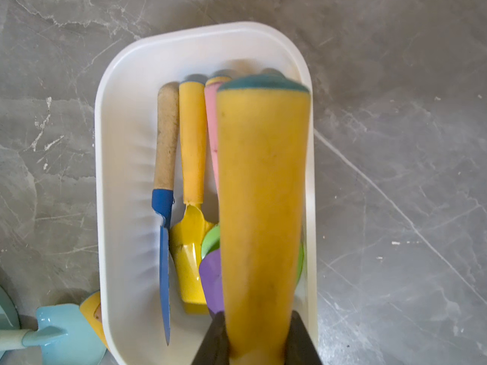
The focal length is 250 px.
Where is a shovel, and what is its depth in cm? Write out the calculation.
Location: (188, 232)
Endpoints: (186, 311), (200, 82)
Span in pixels = √((200 − 186)² + (311 − 82)²) = 229 px
Physical span ≈ 19.9 cm
Distance = focal length × physical span / span in pixels = 250 × 19.9 / 229 = 21.7 cm
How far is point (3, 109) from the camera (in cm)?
30.3
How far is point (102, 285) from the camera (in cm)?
19.8
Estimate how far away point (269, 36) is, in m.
0.169
